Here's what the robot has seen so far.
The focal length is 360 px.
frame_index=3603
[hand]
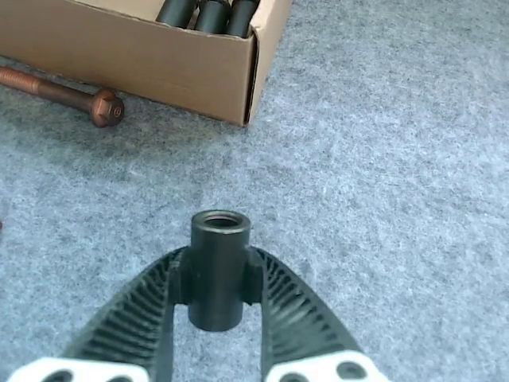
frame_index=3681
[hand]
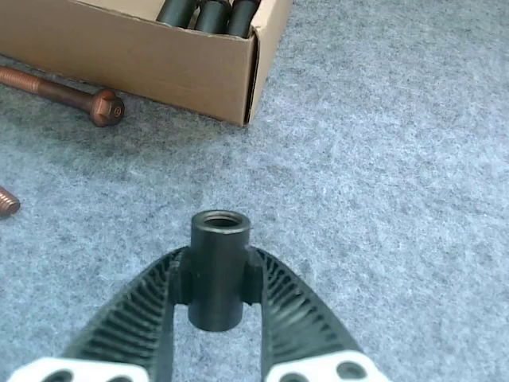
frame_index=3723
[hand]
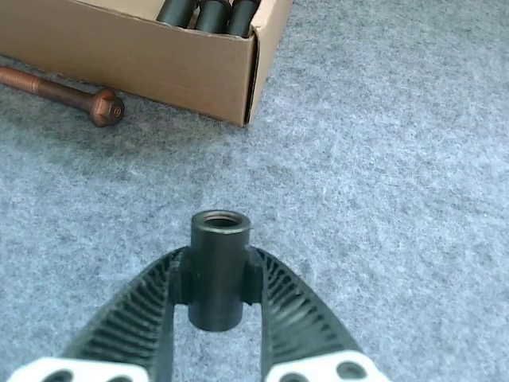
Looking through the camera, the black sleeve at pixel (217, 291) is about 4.4 in away.
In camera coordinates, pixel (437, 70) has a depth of 9.4 in.
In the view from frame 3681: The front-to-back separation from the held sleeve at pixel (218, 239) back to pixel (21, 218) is 2.5 in.
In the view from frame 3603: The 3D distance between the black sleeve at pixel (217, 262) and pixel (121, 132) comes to 4.7 in.
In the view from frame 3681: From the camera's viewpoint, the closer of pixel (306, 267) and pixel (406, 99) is pixel (306, 267).
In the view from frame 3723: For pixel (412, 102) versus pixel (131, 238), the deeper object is pixel (412, 102).
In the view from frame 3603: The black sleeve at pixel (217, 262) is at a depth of 4.4 in.
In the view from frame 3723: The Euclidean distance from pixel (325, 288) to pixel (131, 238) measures 3.8 in.
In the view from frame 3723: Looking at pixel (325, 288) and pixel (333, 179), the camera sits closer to pixel (325, 288).
